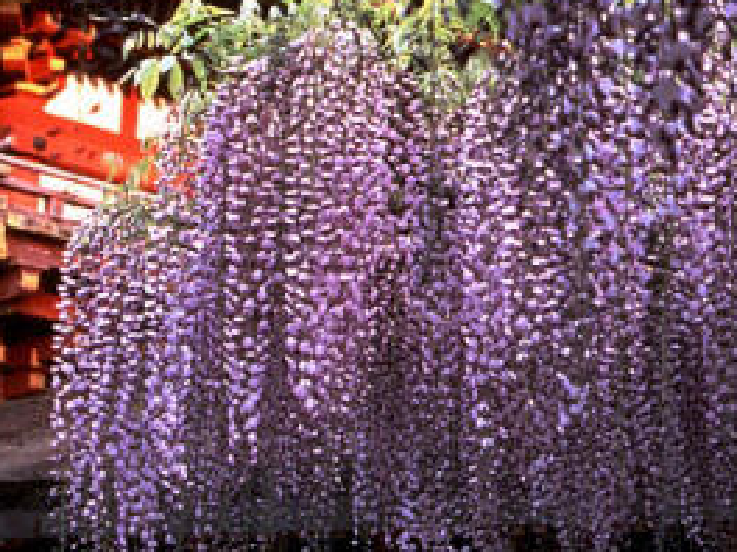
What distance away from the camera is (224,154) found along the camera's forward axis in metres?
8.20

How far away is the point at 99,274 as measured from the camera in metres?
9.58

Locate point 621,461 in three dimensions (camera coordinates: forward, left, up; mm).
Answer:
(7578, -1044, -770)

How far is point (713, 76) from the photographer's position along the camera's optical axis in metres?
6.85

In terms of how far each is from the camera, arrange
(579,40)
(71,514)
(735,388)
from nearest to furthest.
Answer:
(579,40) → (735,388) → (71,514)

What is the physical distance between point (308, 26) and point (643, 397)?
2.33 meters

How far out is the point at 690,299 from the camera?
7.41 meters

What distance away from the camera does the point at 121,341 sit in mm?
9065

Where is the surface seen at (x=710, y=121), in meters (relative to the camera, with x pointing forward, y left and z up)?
(7.30, -1.37, 0.62)

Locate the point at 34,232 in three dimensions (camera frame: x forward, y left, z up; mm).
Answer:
(10404, 1823, 242)

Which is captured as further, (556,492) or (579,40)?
(556,492)

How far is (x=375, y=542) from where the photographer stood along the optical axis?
32.8ft

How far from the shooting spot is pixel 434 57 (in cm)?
861

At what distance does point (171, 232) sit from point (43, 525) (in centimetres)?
154

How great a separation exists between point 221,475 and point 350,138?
163cm

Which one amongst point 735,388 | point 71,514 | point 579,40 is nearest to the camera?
point 579,40

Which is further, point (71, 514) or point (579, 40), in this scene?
point (71, 514)

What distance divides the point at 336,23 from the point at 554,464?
7.54ft

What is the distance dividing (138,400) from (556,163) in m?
5.66

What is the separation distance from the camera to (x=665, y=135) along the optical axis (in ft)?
10.2

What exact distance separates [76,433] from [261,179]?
5.74 ft

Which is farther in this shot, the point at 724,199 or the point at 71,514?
the point at 71,514

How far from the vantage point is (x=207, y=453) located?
8.38m
